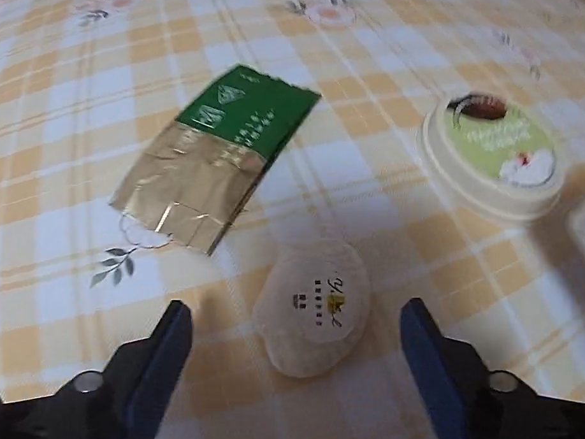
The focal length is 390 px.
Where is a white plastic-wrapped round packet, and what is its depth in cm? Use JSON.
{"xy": [312, 309], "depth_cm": 12.7}
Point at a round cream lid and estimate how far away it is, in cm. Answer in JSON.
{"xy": [489, 148], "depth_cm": 17.5}
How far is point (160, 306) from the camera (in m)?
0.138
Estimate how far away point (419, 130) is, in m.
0.204
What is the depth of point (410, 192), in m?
0.179
